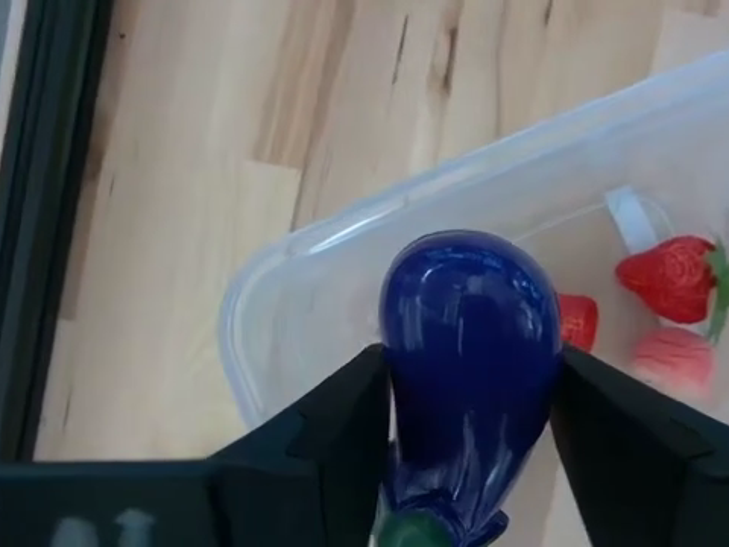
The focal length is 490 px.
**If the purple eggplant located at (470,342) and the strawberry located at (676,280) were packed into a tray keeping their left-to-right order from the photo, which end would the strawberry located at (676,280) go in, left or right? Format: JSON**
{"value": "right"}

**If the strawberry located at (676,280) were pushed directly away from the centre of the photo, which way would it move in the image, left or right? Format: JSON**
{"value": "right"}

